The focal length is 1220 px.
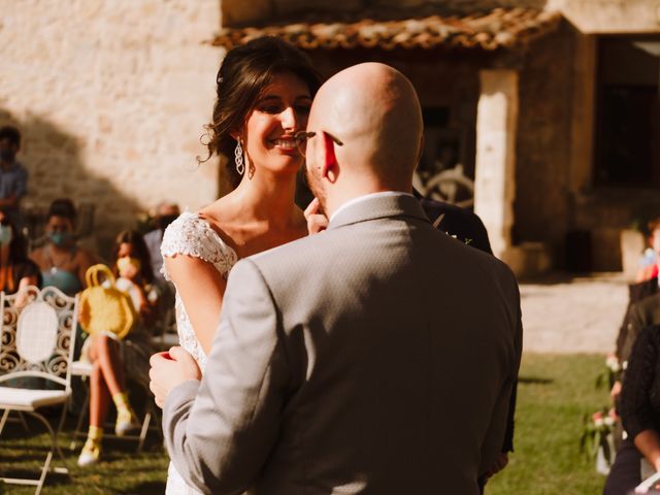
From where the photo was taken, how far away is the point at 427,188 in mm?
16672

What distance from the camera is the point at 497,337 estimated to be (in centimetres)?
206

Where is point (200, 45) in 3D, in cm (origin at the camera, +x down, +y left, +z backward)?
(-246, 158, -1488)

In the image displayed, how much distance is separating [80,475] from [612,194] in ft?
38.9

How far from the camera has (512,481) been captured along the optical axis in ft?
20.9

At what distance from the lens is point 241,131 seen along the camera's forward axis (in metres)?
2.84

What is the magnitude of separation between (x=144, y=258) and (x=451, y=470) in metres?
6.41

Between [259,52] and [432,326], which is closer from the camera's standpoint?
[432,326]

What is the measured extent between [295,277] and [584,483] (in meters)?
4.84

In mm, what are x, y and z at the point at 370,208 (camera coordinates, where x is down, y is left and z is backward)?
(-63, -66, -1972)

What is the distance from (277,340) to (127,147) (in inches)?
529

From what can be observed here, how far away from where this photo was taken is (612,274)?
16.4 m

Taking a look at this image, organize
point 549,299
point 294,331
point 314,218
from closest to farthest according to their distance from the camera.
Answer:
point 294,331 → point 314,218 → point 549,299

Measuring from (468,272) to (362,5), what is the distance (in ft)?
53.2

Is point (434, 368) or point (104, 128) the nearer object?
point (434, 368)

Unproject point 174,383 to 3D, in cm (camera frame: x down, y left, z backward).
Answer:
(24, 27, -213)

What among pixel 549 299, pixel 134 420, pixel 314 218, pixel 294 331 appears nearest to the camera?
pixel 294 331

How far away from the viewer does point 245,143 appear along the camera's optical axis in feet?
9.34

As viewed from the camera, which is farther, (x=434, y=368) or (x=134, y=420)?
(x=134, y=420)

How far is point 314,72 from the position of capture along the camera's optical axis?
2797 millimetres

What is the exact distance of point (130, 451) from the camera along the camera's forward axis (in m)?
7.11

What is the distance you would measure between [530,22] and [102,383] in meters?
10.1

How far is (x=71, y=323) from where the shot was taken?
24.0ft
